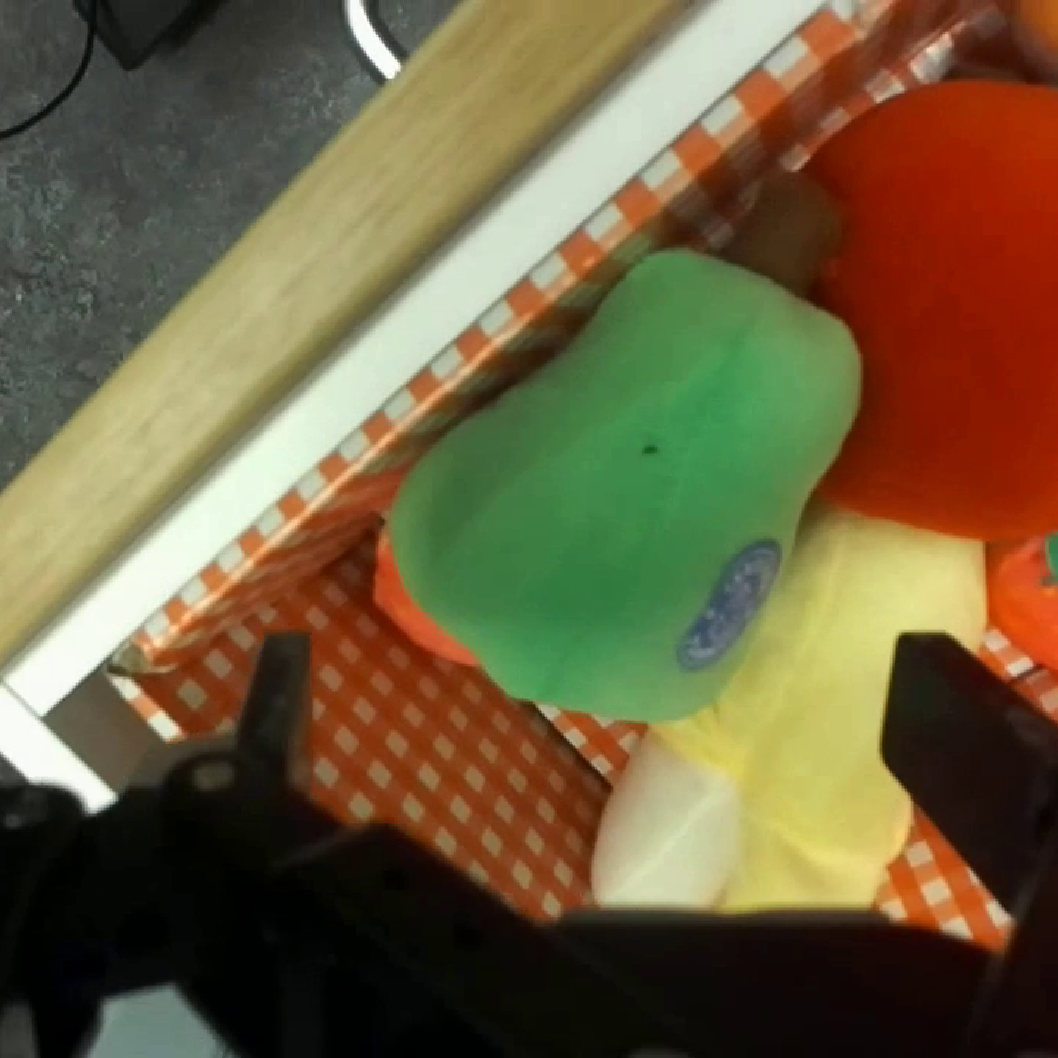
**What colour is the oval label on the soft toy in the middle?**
The oval label is blue.

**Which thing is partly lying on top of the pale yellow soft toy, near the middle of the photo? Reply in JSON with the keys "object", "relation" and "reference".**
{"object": "green soft toy", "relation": "on", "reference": "pale yellow soft toy"}

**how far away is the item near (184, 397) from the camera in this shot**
15.4 centimetres.

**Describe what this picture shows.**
A dark gripper is held over colourful soft toys, including a green pear-shaped one and a big red one, lying on checked fabric beside a white and wooden edge.

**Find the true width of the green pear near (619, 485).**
5.5 centimetres.

